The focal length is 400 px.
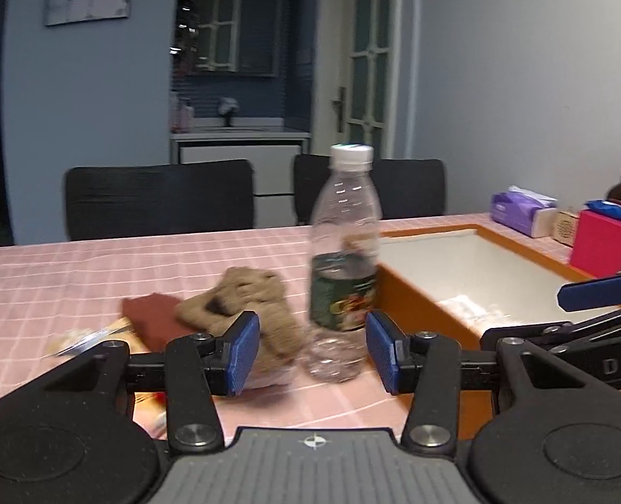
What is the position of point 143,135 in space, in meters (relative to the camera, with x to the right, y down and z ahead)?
(-0.842, -0.573, 1.821)

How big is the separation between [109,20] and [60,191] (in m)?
0.902

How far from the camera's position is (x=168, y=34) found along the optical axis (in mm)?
1679

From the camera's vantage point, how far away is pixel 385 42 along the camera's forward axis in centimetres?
161.4

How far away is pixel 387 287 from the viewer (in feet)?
1.193

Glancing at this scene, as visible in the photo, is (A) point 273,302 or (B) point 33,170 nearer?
(A) point 273,302

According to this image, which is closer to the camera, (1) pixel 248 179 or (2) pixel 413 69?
(1) pixel 248 179

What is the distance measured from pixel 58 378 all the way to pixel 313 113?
221.6cm

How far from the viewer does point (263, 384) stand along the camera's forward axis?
14.29 inches

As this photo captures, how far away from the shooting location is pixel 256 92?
249.7cm

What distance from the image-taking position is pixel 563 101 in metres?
0.788

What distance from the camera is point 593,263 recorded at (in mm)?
619

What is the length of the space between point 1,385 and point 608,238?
3.027 feet

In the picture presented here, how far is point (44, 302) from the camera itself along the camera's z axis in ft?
1.536

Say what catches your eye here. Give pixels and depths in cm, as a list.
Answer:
- plush toy [247, 295]: 36.2 cm

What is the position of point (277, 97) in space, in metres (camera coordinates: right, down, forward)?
(-0.228, -1.040, 2.561)

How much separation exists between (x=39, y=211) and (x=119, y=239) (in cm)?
149.3

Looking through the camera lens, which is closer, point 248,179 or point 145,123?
point 248,179
